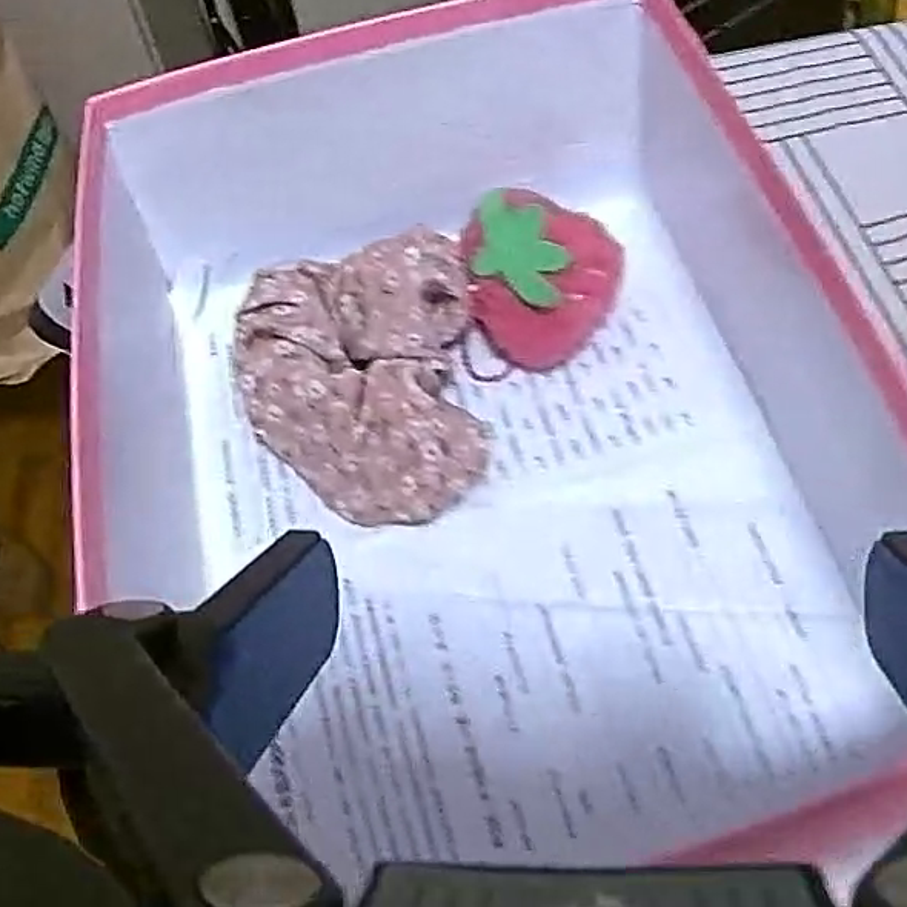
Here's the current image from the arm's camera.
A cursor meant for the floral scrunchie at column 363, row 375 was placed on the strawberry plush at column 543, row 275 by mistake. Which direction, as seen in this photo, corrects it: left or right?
left
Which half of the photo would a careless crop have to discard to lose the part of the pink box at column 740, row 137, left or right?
right
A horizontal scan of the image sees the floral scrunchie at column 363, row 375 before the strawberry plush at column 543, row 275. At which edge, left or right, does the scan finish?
right
